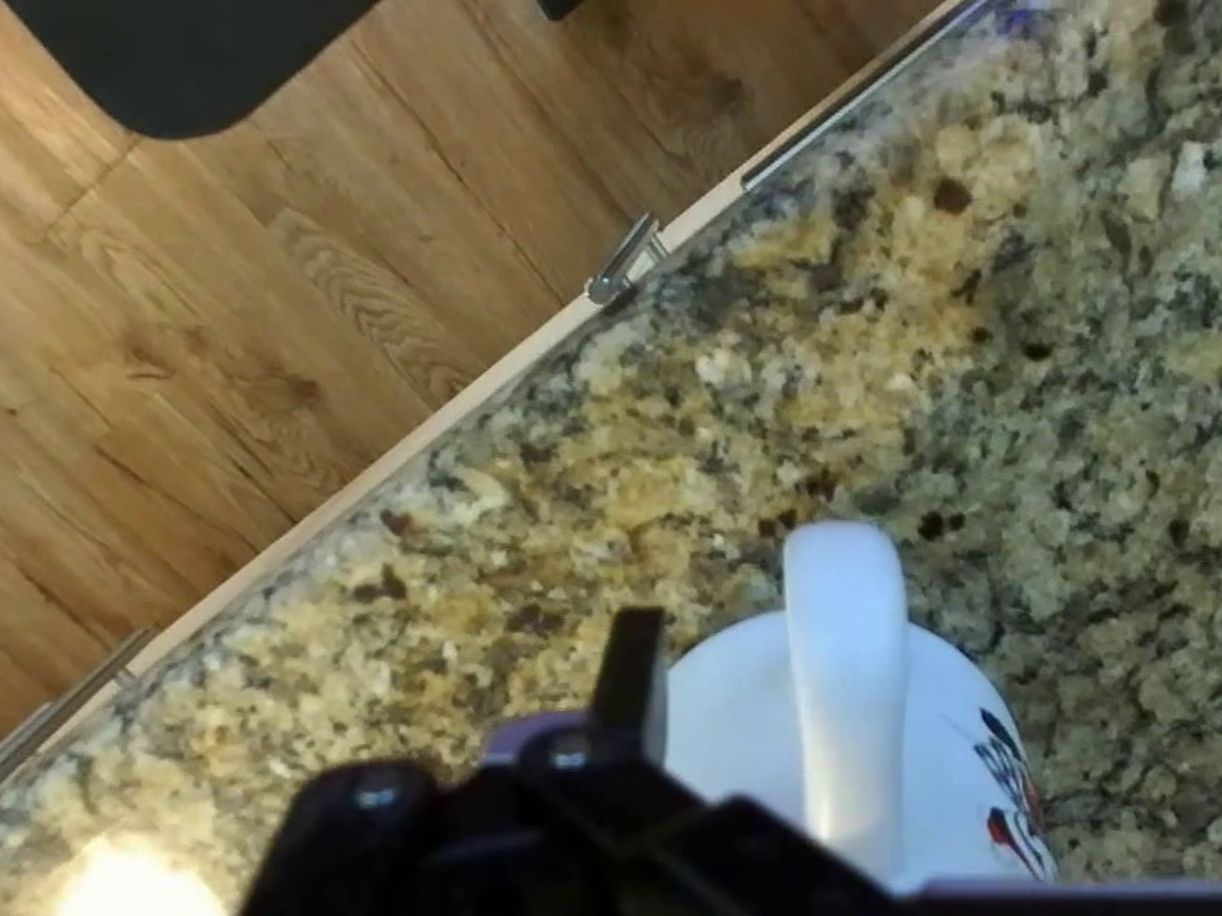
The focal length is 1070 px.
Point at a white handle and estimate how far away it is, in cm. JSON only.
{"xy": [842, 577], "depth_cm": 17.3}
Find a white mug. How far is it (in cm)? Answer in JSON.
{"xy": [836, 718], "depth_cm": 16.4}
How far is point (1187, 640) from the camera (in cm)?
25.7
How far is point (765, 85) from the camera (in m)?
0.982
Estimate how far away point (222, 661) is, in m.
0.260
